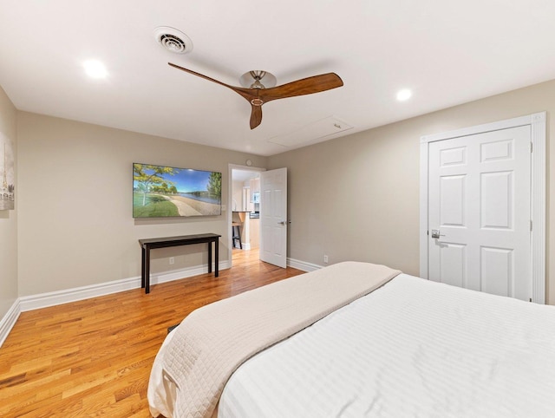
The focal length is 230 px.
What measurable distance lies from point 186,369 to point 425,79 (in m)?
2.74

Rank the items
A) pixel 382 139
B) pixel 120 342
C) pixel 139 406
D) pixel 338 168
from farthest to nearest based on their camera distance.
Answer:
1. pixel 338 168
2. pixel 382 139
3. pixel 120 342
4. pixel 139 406

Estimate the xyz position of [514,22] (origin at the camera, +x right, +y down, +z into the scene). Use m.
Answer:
(1.47, -1.16, 1.42)

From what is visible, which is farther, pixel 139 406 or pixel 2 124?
pixel 2 124

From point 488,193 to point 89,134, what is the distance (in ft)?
16.0

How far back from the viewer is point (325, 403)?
0.72m

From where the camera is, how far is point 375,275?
6.21ft

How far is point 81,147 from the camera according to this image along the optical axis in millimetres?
3057

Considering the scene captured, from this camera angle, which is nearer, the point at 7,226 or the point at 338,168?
the point at 7,226

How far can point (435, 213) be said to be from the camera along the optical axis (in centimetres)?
271

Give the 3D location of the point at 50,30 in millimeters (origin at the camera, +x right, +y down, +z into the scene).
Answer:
(-1471, -1156, 1483)

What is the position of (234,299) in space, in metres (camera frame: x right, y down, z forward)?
(-0.27, 0.57, 1.44)

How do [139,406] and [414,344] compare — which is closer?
[414,344]

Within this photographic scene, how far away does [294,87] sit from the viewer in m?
1.86

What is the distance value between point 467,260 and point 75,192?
4.84 m

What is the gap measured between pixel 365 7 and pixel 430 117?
6.38 ft

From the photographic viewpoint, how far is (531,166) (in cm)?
214

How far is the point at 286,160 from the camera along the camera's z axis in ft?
15.3

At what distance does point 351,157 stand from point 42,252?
4335 mm

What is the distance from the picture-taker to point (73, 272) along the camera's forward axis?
118 inches

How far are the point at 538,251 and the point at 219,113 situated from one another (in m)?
3.53

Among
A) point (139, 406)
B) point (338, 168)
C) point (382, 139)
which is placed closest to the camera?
point (139, 406)

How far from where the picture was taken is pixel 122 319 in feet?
8.21
